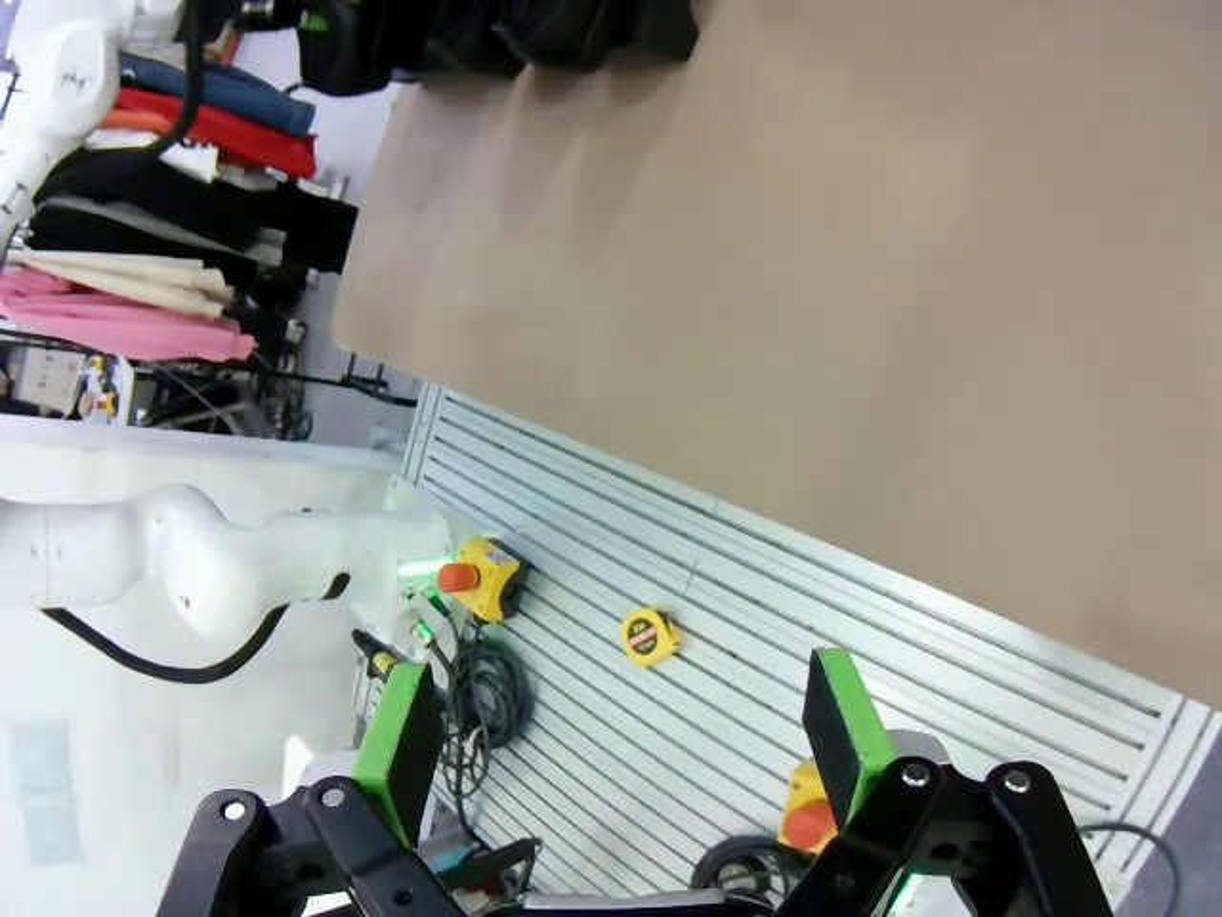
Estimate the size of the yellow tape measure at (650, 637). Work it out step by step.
Actual size ≈ 5.9 cm
Edges: (637, 610), (661, 659)
Size in pixels = sqrt((661 - 637)^2 + (659 - 610)^2) = 55 px
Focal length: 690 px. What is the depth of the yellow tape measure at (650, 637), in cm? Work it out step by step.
Depth = focal length * actual size / size in pixels = 690 * 5.9 / 55 = 74.0 cm
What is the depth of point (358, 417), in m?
2.535
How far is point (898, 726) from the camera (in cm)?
55.8
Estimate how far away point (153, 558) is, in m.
0.634
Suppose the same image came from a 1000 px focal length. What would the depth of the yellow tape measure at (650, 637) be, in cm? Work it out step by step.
Depth = focal length * actual size / size in pixels = 1000 * 5.9 / 55 = 107.3 cm
